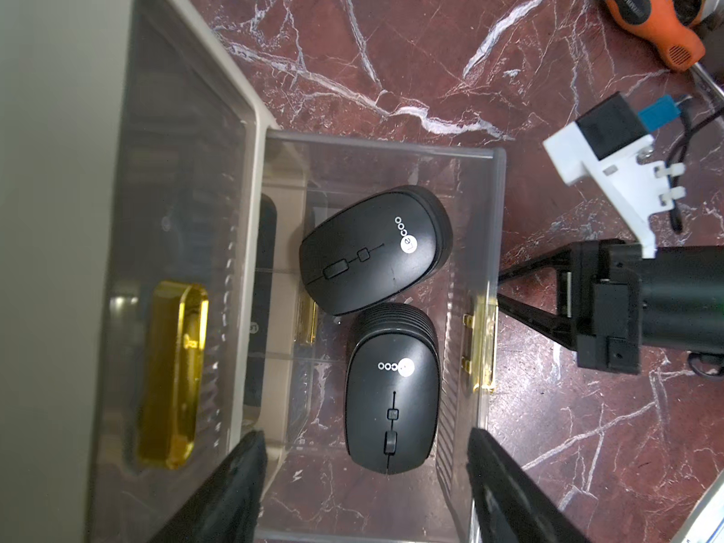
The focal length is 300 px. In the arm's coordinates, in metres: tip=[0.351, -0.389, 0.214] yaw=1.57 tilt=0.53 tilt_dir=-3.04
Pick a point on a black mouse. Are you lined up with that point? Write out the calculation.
Black mouse: pixel (392, 381)
Going straight down, the gripper lands at: (374, 372)
Gap right in the picture: about 0.010 m
Gap up in the picture: about -0.005 m
Picture right, in the arm's axes = (cos(yaw), sin(yaw)) = (cos(1.57), sin(1.57)) = (0.001, 1.000)
Picture up, in the arm's axes = (-sin(yaw), cos(yaw)) = (-1.000, 0.001)
Move = gap right * picture right + gap up * picture up = 0.010 * (0.001, 1.000) + (-0.005) * (-1.000, 0.001) = (0.005, 0.010) m
Target = tip + move = (0.351, -0.389) + (0.005, 0.010) = (0.356, -0.379) m
Length of the move = sqrt(0.005^2 + 0.010^2) = 0.011 m
Lined up (within 0.02 m)? 0.011 < 0.02, so yes
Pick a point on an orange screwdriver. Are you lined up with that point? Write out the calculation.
Orange screwdriver: pixel (654, 23)
Going straight down, the gripper lands at: (374, 372)
Gap right in the picture: about 0.239 m
Gap up in the picture: about 0.255 m
Picture right, in the arm's axes = (cos(yaw), sin(yaw)) = (cos(1.57), sin(1.57)) = (0.001, 1.000)
Picture up, in the arm's axes = (-sin(yaw), cos(yaw)) = (-1.000, 0.001)
Move = gap right * picture right + gap up * picture up = 0.239 * (0.001, 1.000) + 0.255 * (-1.000, 0.001) = (-0.255, 0.239) m
Target = tip + move = (0.351, -0.389) + (-0.255, 0.239) = (0.096, -0.150) m
Length of the move = sqrt((-0.255)^2 + 0.239^2) = 0.349 m
Lined up (within 0.02 m)? 0.349 >= 0.02, so no
